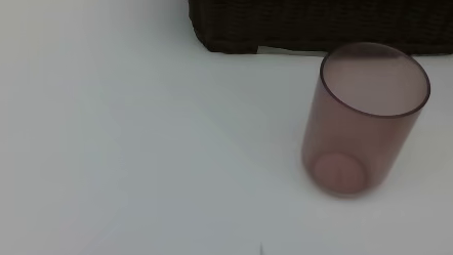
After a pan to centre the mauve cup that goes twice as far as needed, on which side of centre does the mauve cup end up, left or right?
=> left
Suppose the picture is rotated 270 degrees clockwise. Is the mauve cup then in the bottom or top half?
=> top
